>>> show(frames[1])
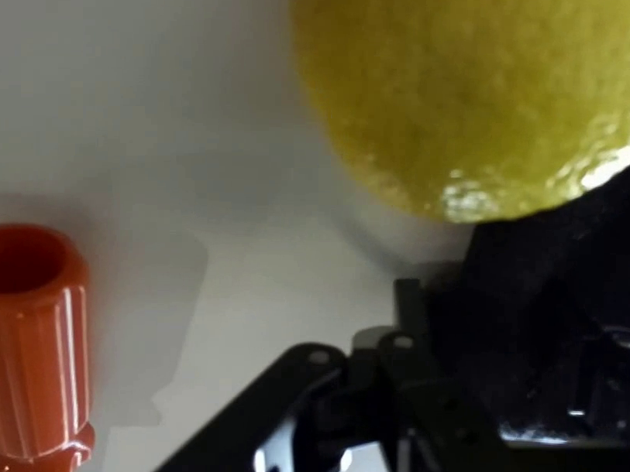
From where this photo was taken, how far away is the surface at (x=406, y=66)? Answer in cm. 8.2 cm
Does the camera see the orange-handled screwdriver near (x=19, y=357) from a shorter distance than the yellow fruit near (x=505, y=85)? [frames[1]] nope
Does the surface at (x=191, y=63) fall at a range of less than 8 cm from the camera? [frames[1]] nope
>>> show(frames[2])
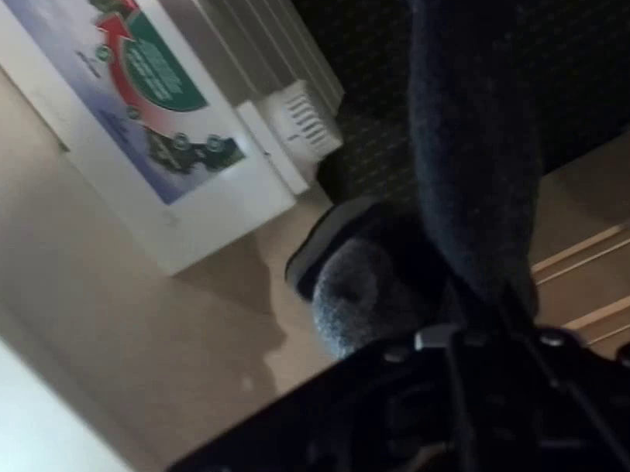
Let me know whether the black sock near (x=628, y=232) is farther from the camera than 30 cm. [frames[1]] nope
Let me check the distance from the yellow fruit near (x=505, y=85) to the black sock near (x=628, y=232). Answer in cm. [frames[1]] 9.2 cm
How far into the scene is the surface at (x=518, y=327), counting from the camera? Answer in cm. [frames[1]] 15.9 cm
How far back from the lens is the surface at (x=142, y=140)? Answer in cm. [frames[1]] 13.6 cm
